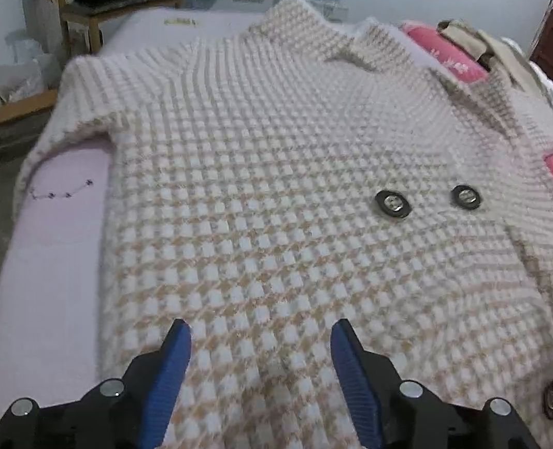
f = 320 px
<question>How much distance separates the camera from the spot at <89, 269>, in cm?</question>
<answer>15.8</answer>
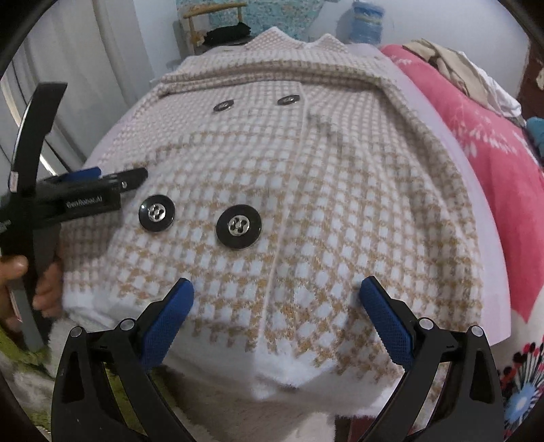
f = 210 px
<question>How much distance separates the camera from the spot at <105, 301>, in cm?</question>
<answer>9.2</answer>
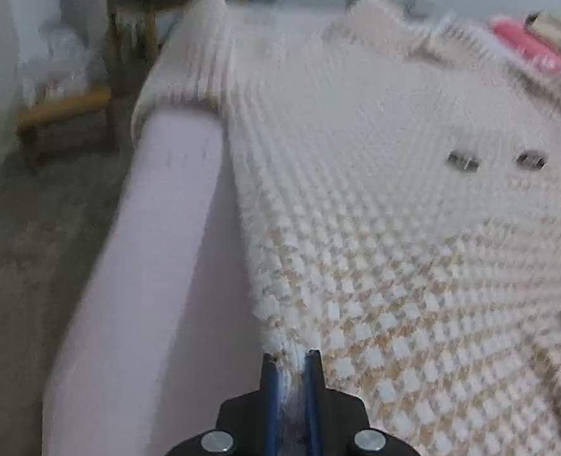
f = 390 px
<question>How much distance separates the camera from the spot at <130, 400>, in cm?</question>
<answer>17.2</answer>
